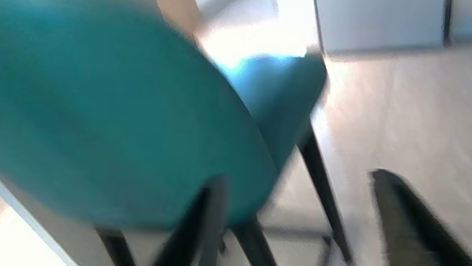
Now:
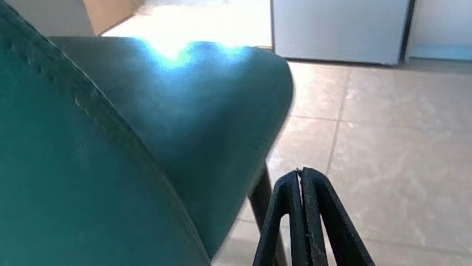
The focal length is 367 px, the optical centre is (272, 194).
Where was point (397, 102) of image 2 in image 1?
[443, 81]
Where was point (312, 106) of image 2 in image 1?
[361, 96]
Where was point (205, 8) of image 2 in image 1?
[258, 21]
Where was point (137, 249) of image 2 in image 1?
[242, 158]
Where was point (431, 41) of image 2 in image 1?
out of view
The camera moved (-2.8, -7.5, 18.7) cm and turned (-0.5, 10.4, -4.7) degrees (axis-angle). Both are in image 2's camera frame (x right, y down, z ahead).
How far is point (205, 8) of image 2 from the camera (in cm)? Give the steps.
In image 1: (258, 21)
Lens distortion: small
With the camera's turn undone = (258, 21) rotated by (0.5, -10.4, 4.7) degrees = (205, 10)
Parallax in y = 10 - 8 = 2 px, too small to triangulate
Depth by eye ≈ 247.8 cm
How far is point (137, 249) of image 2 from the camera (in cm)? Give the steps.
In image 1: (242, 158)
Lens distortion: small
With the camera's turn undone = (242, 158) rotated by (0.5, -10.4, 4.7) degrees = (177, 148)
Parallax in y = 148 - 249 = -101 px
Pixels from centre = 148 - 194 = -46 px
Depth = (focal length · move down - pixels from centre · move ahead) / parallax = (367 · (-7.5) - (-46) · 18.7) / (-101) = (-2752.5 - (-860.2)) / (-101) = -1892.3 / (-101) = 18.7 cm
